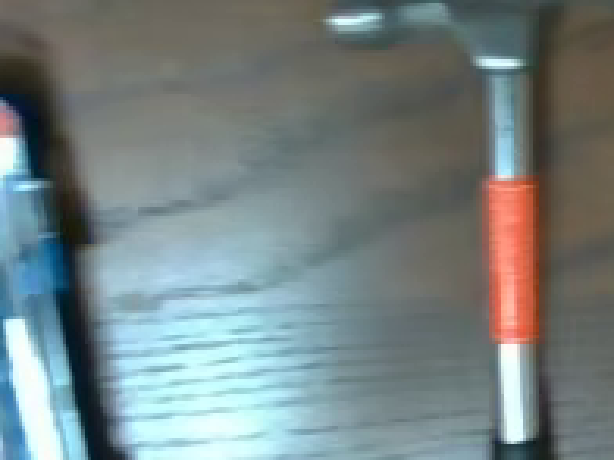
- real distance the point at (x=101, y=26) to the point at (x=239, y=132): 3 centimeters
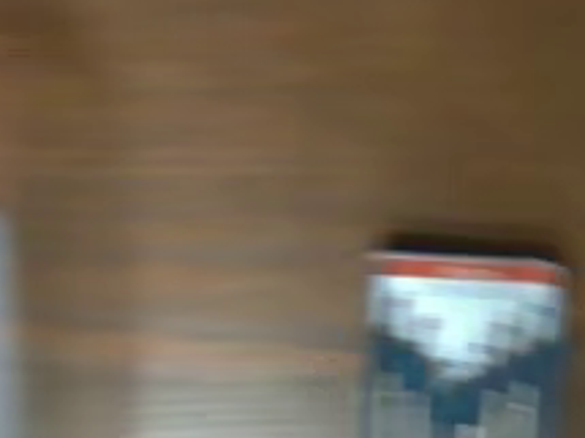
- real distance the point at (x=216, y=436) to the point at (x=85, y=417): 5 centimeters
